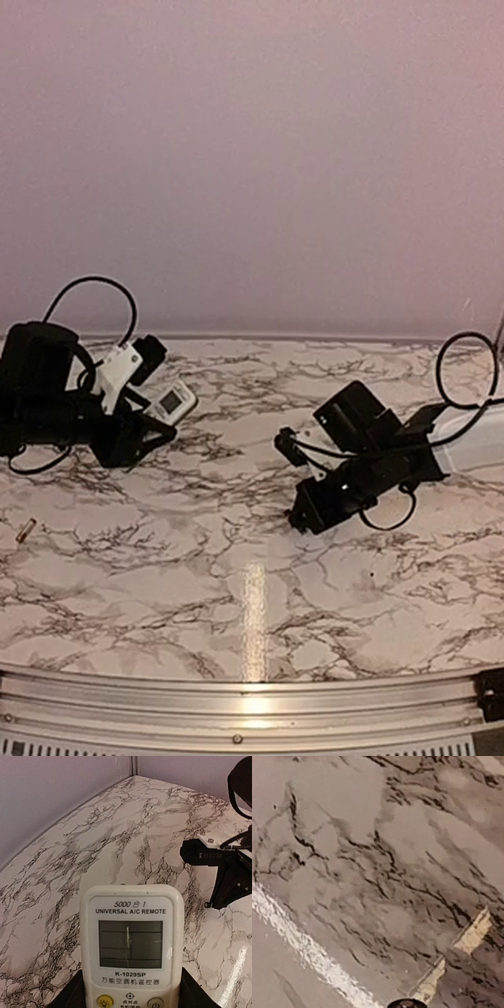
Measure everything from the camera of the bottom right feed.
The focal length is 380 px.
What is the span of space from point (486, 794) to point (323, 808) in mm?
61

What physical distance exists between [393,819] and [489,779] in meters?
0.036

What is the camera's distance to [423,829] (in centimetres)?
12.7

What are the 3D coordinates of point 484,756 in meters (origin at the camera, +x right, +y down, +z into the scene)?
(0.036, -0.042, 0.119)

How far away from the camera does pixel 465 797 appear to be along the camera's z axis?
122 mm

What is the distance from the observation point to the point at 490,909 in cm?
11.9

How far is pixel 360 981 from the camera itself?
5.33 inches

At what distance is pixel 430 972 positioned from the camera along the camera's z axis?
0.126 metres

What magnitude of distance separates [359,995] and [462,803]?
78 mm

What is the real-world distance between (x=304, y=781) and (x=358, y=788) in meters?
0.024

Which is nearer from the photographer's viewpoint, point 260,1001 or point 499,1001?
point 499,1001

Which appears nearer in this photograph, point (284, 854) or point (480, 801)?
point (480, 801)

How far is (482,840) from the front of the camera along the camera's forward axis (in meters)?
0.120

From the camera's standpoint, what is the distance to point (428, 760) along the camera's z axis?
0.126 m

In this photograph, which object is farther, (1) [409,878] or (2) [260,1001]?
(2) [260,1001]

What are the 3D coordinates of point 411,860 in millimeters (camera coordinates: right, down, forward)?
(12, -7, 128)

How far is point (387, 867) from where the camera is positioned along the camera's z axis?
0.432ft

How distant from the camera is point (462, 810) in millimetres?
122

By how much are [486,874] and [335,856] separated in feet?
0.182

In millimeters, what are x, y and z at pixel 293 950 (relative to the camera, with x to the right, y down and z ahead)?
(-33, 27, 145)
